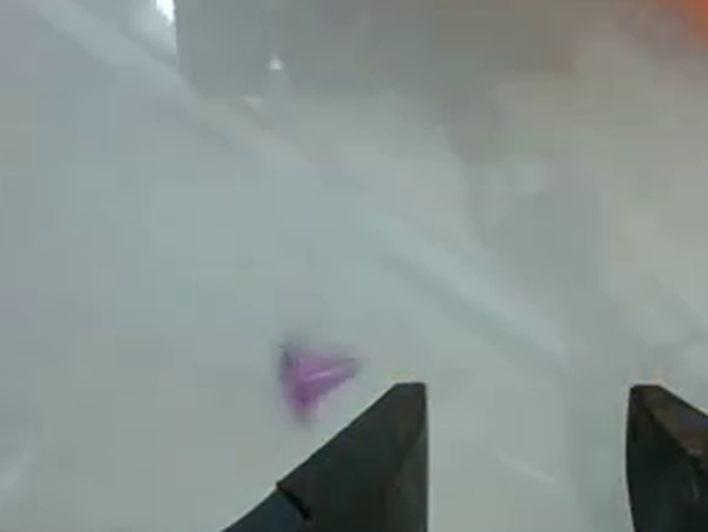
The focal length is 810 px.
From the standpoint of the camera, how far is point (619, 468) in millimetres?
251

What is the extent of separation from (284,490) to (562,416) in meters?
0.18

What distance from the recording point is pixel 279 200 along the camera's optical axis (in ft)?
0.70

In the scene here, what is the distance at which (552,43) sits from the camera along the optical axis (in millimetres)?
196

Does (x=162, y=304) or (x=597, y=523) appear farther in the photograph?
(x=597, y=523)

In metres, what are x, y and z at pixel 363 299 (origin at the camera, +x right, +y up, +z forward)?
(0.004, -0.009, 0.225)

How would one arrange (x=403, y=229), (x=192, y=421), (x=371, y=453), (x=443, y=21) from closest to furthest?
(x=371, y=453), (x=443, y=21), (x=403, y=229), (x=192, y=421)

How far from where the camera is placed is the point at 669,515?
0.09m

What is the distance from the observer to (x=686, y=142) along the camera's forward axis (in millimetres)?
206

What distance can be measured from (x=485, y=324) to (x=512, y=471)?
2.16 inches

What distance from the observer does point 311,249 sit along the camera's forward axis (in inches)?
8.61

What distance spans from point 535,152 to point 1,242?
0.14 meters

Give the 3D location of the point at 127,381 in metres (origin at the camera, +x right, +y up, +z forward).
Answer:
(-0.062, -0.033, 0.235)

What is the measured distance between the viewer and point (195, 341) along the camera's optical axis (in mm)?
230

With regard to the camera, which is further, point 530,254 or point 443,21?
point 530,254

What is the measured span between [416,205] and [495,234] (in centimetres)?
2.3

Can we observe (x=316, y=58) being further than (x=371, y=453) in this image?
Yes

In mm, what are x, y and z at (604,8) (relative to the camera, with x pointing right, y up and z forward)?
(61, 63, 192)

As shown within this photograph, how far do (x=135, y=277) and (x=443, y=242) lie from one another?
8.2 cm

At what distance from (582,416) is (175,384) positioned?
0.12m

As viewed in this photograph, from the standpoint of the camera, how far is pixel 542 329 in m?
0.23

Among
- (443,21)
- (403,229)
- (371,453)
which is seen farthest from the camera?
(403,229)

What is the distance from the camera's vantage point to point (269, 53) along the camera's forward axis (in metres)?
0.20
